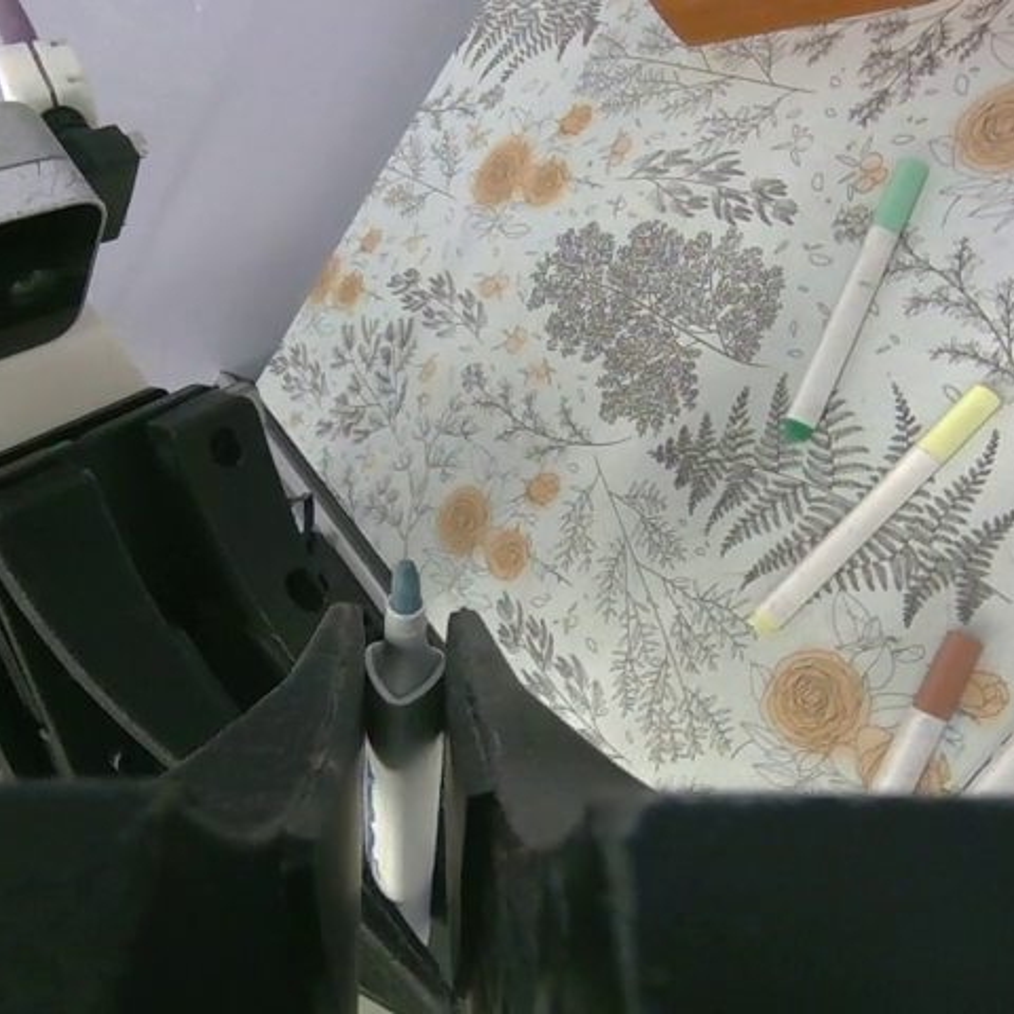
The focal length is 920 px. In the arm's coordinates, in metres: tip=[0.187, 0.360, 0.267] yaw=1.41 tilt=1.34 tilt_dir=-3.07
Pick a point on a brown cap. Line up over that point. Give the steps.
Brown cap: at (955, 660)
Going straight down, the gripper lands at: (924, 749)
Offset right in the image ≈ 0.015 m
Offset up in the image ≈ 0.030 m
Image right, in the arm's axes = (cos(yaw), sin(yaw)) = (cos(1.41), sin(1.41)) = (0.160, 0.987)
Image up, in the arm's axes = (-sin(yaw), cos(yaw)) = (-0.987, 0.160)
Move = offset right × image right + offset up × image up = 0.015 × (0.160, 0.987) + 0.030 × (-0.987, 0.160) = (-0.027, 0.020) m
Target = tip + move = (0.187, 0.360) + (-0.027, 0.020) = (0.160, 0.380) m
Length of the move = √((-0.027)² + 0.020²) = 0.034 m
Lined up before the move (within 0.02 m)? 0.034 ≥ 0.02, so no
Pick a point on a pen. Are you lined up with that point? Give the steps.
Pen: at (936, 444)
Going straight down, the gripper lands at: (924, 749)
Offset right in the image ≈ 0.024 m
Offset up in the image ≈ 0.108 m
Image right, in the arm's axes = (cos(yaw), sin(yaw)) = (cos(1.41), sin(1.41)) = (0.160, 0.987)
Image up, in the arm's axes = (-sin(yaw), cos(yaw)) = (-0.987, 0.160)
Move = offset right × image right + offset up × image up = 0.024 × (0.160, 0.987) + 0.108 × (-0.987, 0.160) = (-0.103, 0.041) m
Target = tip + move = (0.187, 0.360) + (-0.103, 0.041) = (0.084, 0.401) m
Length of the move = √((-0.103)² + 0.041²) = 0.111 m
Lined up (within 0.02 m)? 0.111 ≥ 0.02, so no
